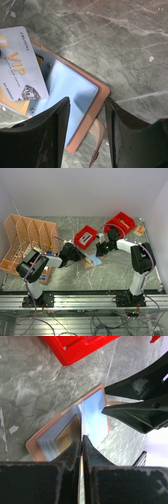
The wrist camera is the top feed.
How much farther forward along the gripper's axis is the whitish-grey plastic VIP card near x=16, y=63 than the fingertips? About 28 millimeters along the axis.
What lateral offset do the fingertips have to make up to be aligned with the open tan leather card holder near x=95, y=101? Around 6 millimeters to the right.
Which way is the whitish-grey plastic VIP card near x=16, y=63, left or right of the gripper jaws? It's left for the whitish-grey plastic VIP card near x=16, y=63.
